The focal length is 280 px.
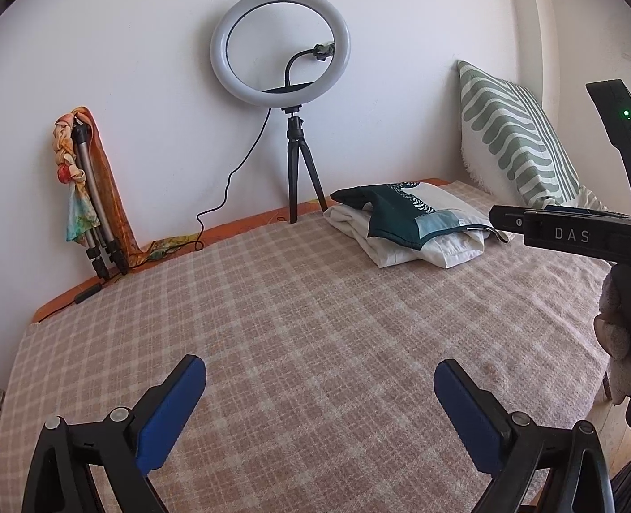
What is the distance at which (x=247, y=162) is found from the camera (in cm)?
53.3

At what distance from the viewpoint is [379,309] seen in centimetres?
31.7

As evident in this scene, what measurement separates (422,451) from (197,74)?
0.628 m

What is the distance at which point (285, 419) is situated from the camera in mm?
209

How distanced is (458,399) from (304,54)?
23.84 inches

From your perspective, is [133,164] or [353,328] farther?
[133,164]

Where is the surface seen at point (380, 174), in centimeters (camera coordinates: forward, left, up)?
(70.4, -17.4, 22.3)

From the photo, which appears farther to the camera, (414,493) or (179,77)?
(179,77)

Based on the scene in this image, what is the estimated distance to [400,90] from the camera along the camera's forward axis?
602 millimetres

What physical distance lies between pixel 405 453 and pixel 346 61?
56.5cm

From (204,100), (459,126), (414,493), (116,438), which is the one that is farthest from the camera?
(459,126)

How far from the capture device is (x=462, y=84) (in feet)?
2.070

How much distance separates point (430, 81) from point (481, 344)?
719 millimetres

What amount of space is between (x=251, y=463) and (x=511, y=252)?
49.9 cm

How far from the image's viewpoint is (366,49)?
0.508 meters

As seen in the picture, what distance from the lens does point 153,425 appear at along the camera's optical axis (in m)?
0.060

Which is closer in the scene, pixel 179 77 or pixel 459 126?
pixel 179 77

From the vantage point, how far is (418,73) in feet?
1.954

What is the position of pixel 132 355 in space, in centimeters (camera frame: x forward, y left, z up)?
(27.3, 23.1, -12.0)

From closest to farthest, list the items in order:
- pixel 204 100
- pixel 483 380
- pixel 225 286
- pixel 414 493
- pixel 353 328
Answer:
1. pixel 414 493
2. pixel 483 380
3. pixel 353 328
4. pixel 225 286
5. pixel 204 100

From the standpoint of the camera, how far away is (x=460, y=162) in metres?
0.827

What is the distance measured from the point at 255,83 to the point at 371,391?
545 mm

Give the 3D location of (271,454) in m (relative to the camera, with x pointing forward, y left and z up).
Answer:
(0.181, 0.037, -0.160)
